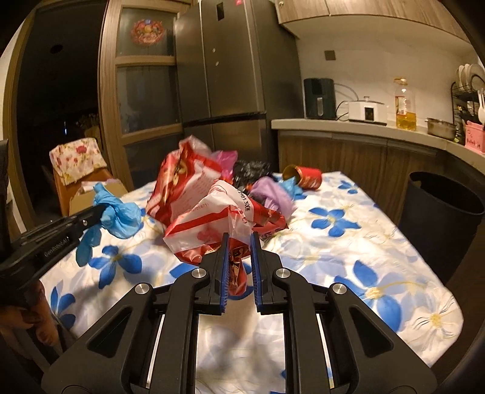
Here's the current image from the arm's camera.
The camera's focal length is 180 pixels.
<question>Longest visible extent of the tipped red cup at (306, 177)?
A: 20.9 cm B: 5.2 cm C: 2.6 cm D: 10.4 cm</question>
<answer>D</answer>
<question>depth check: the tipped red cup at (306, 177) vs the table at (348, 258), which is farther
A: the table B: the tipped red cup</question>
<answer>B</answer>
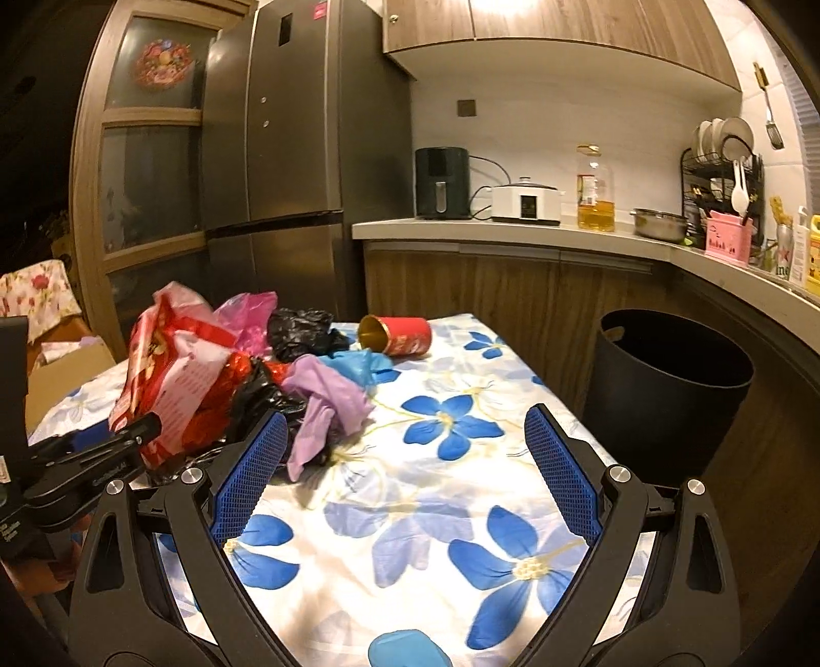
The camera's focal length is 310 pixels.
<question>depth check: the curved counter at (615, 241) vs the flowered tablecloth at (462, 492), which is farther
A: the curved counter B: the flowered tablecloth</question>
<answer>A</answer>
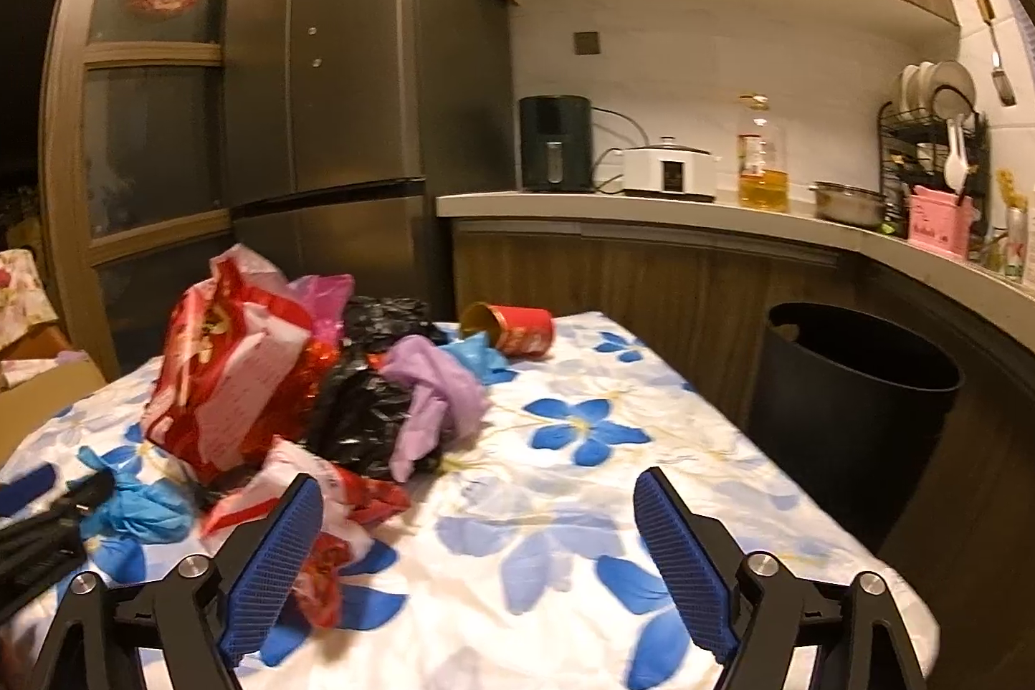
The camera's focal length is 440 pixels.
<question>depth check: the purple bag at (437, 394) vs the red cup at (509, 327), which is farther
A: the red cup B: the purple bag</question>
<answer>A</answer>
